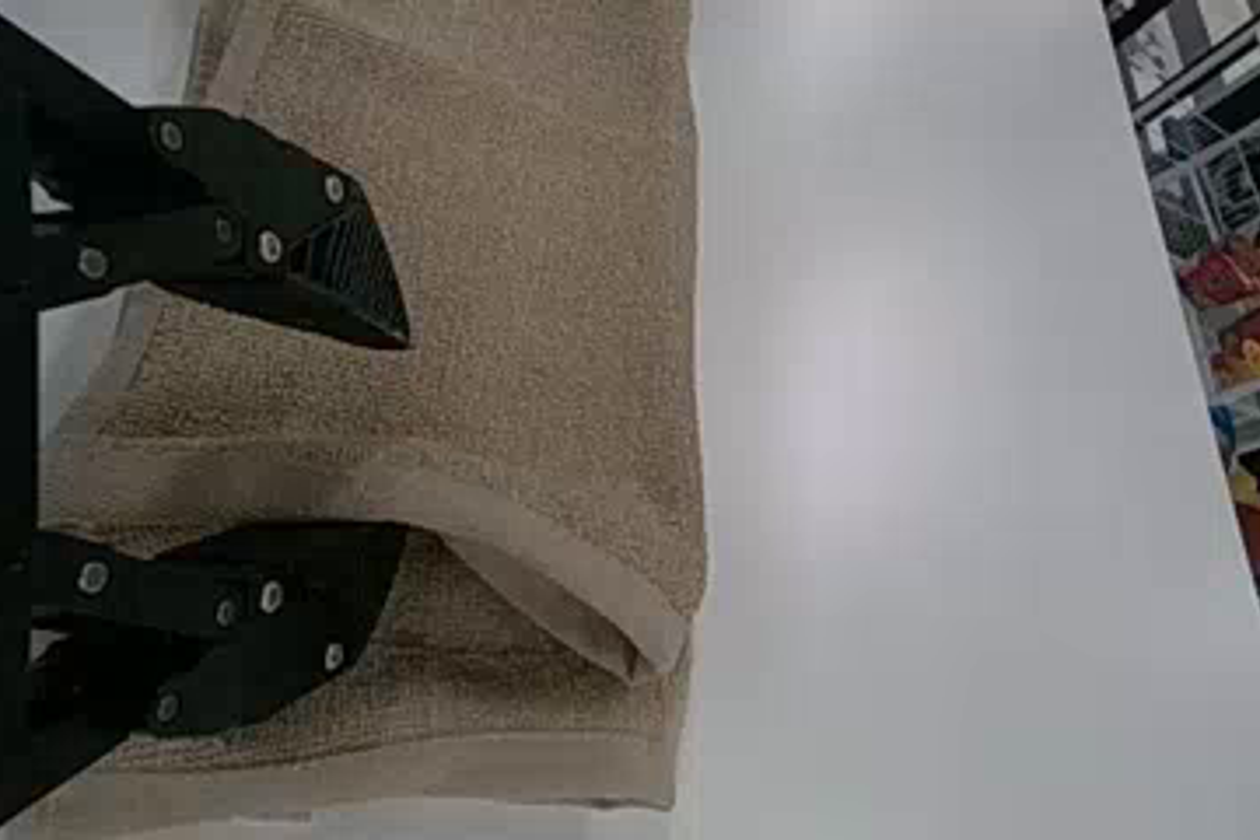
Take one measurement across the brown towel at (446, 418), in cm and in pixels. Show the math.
True size ~ 17.3 cm
Edges: (68, 418), (694, 418)
Apparent size = 694 - 68 = 626 px
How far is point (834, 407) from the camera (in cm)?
31.8
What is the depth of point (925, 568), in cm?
30.8
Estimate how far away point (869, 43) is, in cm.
44.2
